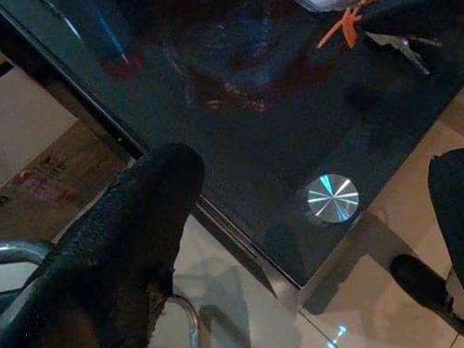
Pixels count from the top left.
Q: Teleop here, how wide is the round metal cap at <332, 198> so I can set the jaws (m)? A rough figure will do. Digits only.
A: 0.03
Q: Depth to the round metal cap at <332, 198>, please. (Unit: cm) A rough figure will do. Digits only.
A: 20
